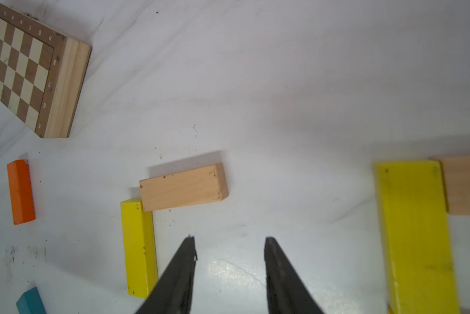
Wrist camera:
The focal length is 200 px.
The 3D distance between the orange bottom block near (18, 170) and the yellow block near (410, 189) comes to 46 cm.
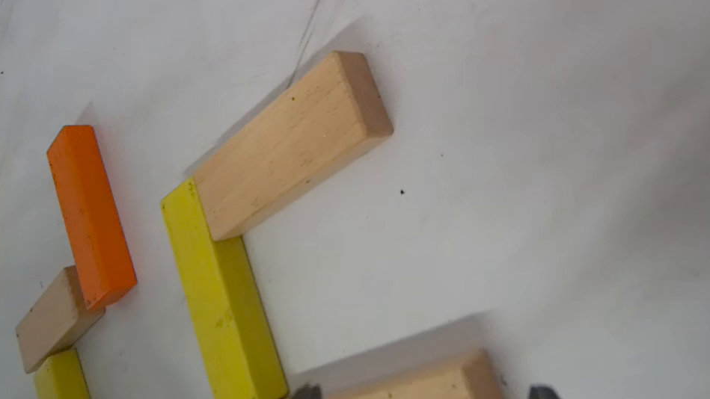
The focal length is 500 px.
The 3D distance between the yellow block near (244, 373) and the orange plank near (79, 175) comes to 15 cm.
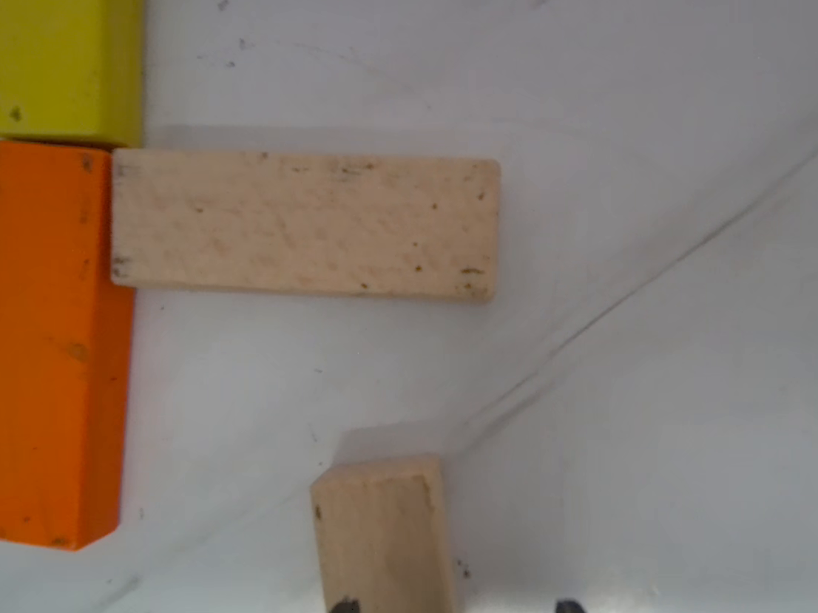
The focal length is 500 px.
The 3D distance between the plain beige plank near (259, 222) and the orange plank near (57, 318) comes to 5 cm.
